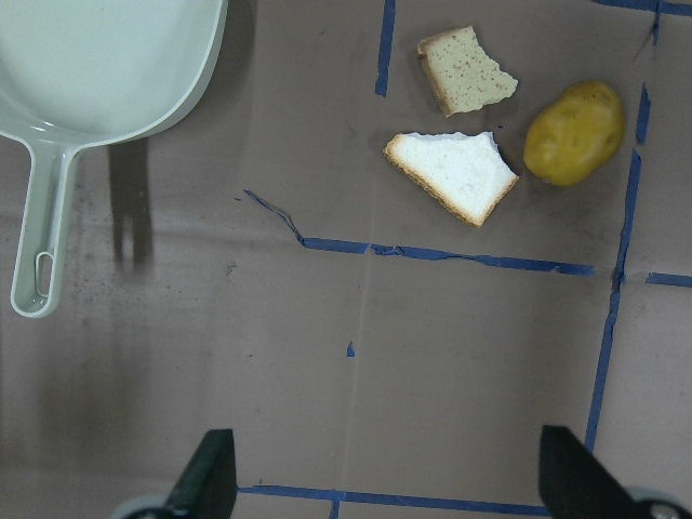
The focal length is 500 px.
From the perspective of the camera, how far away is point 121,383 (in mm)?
462

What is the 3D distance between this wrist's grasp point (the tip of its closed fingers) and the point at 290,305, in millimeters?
305

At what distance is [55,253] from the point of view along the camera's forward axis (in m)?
0.36

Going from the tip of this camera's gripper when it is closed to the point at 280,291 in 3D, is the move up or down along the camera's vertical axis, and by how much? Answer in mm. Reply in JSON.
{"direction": "up", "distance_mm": 29}

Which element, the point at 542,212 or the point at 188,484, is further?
the point at 542,212

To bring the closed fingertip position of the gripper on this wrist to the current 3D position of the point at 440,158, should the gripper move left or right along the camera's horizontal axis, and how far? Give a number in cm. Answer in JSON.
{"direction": "right", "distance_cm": 6.8}

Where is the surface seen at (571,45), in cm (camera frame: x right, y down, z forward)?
(19.5, -18.7, 43.9)

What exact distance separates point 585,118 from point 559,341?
20.2 centimetres

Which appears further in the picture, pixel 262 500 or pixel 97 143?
pixel 262 500

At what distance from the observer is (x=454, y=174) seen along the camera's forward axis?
0.43 meters

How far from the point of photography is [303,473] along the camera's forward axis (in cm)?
47.8

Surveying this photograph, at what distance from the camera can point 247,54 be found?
16.98 inches

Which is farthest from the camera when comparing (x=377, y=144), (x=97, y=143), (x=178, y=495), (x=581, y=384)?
(x=581, y=384)

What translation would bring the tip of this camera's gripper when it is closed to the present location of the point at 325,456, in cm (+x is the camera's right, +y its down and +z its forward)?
(-3.3, 12.9, 31.6)

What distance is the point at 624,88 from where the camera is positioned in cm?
44.5

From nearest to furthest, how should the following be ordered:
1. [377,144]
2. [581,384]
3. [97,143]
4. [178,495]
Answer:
1. [178,495]
2. [97,143]
3. [377,144]
4. [581,384]

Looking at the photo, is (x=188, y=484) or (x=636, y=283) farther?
(x=636, y=283)

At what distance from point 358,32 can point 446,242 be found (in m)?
0.20

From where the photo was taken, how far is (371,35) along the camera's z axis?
432mm

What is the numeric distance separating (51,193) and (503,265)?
377 mm

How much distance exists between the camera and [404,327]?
1.523 feet

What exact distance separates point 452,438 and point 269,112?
344mm

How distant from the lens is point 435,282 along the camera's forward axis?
0.46m

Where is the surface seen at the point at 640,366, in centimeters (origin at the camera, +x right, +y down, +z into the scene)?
(27.7, 10.1, 47.6)

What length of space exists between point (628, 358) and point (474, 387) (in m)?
0.15

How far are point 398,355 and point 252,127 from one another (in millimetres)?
244

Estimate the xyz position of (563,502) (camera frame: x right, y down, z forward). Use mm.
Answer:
(56, 63, 129)
